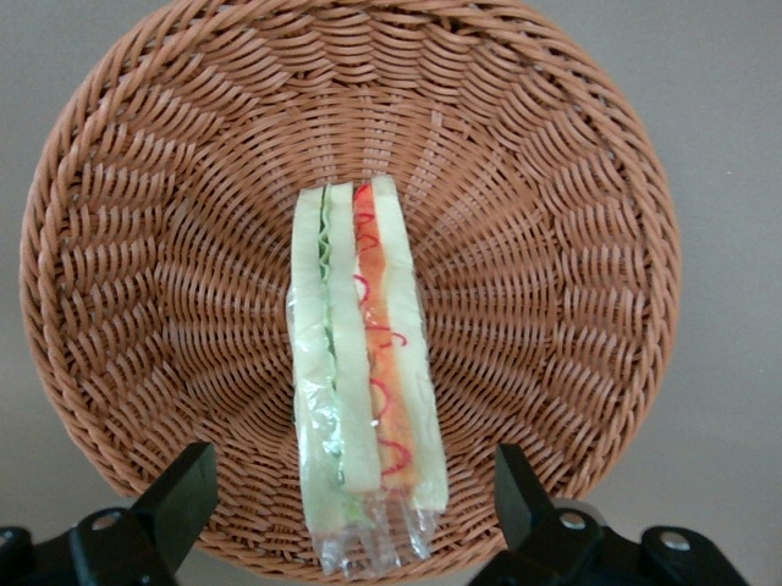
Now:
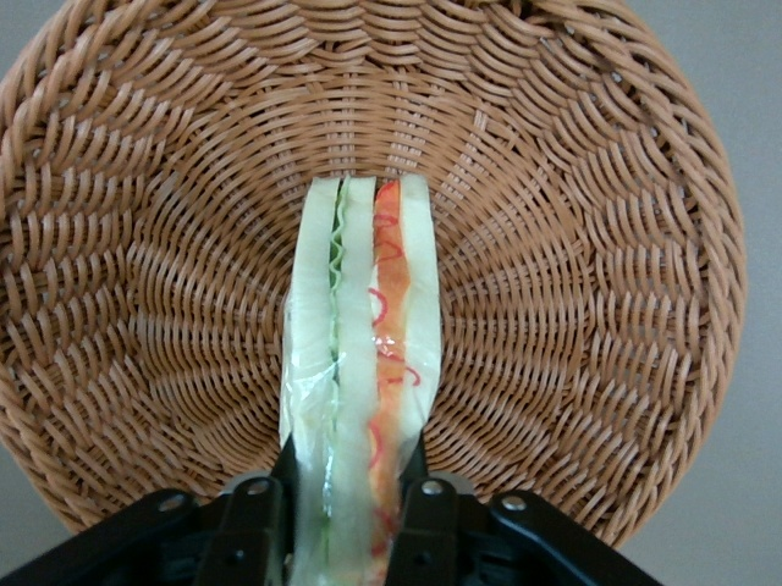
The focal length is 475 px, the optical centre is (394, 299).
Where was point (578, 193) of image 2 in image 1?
[530, 168]
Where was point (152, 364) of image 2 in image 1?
[186, 365]
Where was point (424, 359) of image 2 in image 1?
[406, 323]
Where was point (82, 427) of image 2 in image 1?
[136, 424]
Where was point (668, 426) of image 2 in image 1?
[634, 357]
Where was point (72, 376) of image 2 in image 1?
[123, 382]
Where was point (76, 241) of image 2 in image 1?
[112, 266]
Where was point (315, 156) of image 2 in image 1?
[302, 168]
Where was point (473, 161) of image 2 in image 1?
[435, 154]
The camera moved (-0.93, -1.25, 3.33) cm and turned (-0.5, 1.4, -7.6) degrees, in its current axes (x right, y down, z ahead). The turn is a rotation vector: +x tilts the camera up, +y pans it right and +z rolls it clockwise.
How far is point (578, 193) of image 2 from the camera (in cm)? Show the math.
Same point in image 1: (530, 168)
Lens distortion: small
Corrected for the turn = (530, 168) rotated by (0.5, -1.4, 7.6) degrees = (534, 183)
Disparity in x = 534 - 578 = -44 px
Pixels from centre = 534 - 394 = 140 px
Depth = (focal length * move right - pixels from centre * move ahead) / disparity = (475 * (-0.93) - 140 * 3.33) / (-44) = (-441.75 - 466.2) / (-44) = -907.95 / (-44) = 20.6 cm
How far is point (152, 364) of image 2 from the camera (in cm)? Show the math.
Same point in image 1: (186, 365)
Lens distortion: small
Corrected for the turn = (186, 365) rotated by (0.5, -1.4, 7.6) degrees = (166, 332)
Disparity in y = 332 - 364 = -32 px
Pixels from centre = 332 - 299 = 33 px
Depth = (focal length * move down - pixels from centre * move ahead) / disparity = (475 * (-1.25) - 33 * 3.33) / (-32) = (-593.75 - 109.89) / (-32) = -703.64 / (-32) = 22.0 cm
